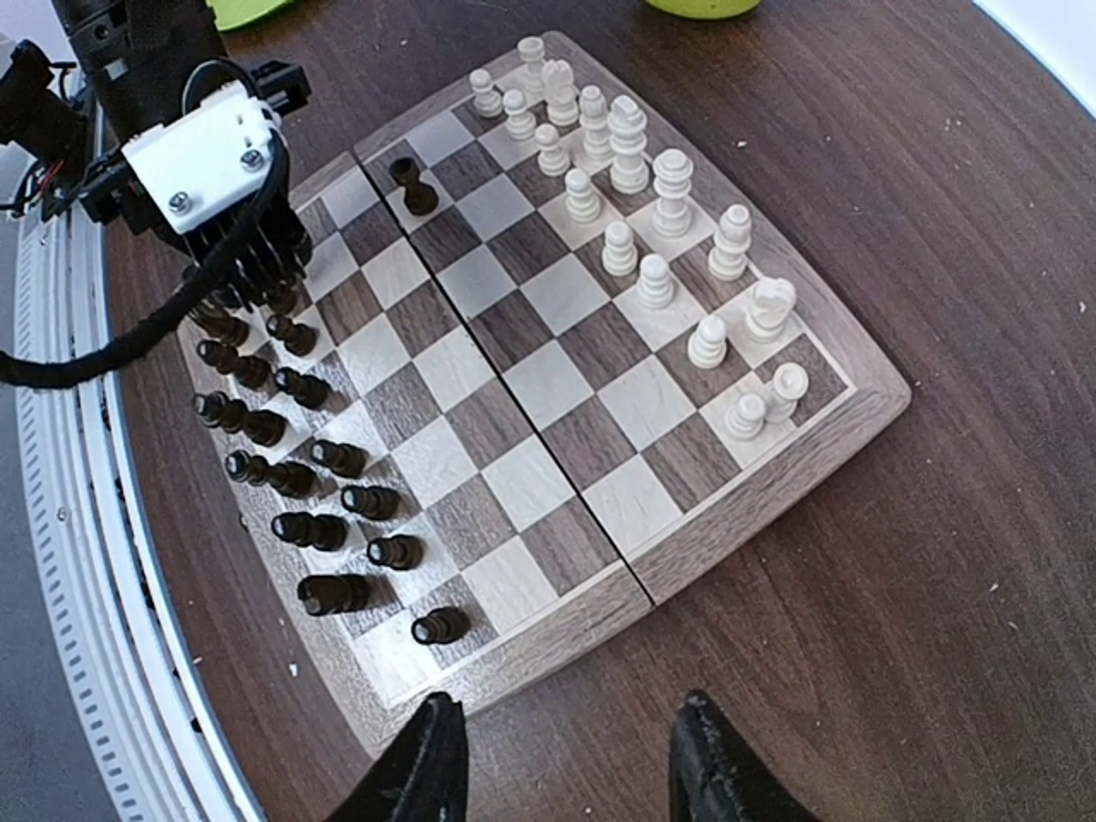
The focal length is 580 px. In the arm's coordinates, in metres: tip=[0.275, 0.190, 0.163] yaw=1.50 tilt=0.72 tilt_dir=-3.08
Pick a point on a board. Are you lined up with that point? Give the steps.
Board: at (538, 418)
Going straight down, the gripper lands at: (605, 642)
Gap right in the picture ~ -0.025 m
Gap up in the picture ~ 0.091 m
Picture right, in the arm's axes = (cos(yaw), sin(yaw)) = (cos(1.50), sin(1.50)) = (0.071, 0.997)
Picture up, in the arm's axes = (-sin(yaw), cos(yaw)) = (-0.997, 0.071)
Move = gap right * picture right + gap up * picture up = -0.025 * (0.071, 0.997) + 0.091 * (-0.997, 0.071) = (-0.093, -0.018) m
Target = tip + move = (0.275, 0.190) + (-0.093, -0.018) = (0.182, 0.172) m
Distance to move = sqrt((-0.093)**2 + (-0.018)**2) = 0.095 m
Lined up (within 0.02 m)? 0.095 >= 0.02, so no
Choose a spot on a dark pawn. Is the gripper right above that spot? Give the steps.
Dark pawn: at (420, 197)
Going straight down, the gripper lands at: (605, 642)
Gap right in the picture ~ -0.081 m
Gap up in the picture ~ 0.203 m
Picture right, in the arm's axes = (cos(yaw), sin(yaw)) = (cos(1.50), sin(1.50)) = (0.071, 0.997)
Picture up, in the arm's axes = (-sin(yaw), cos(yaw)) = (-0.997, 0.071)
Move = gap right * picture right + gap up * picture up = -0.081 * (0.071, 0.997) + 0.203 * (-0.997, 0.071) = (-0.208, -0.066) m
Target = tip + move = (0.275, 0.190) + (-0.208, -0.066) = (0.067, 0.124) m
Distance to move = sqrt((-0.208)**2 + (-0.066)**2) = 0.218 m
Lined up (within 0.02 m)? 0.218 >= 0.02, so no
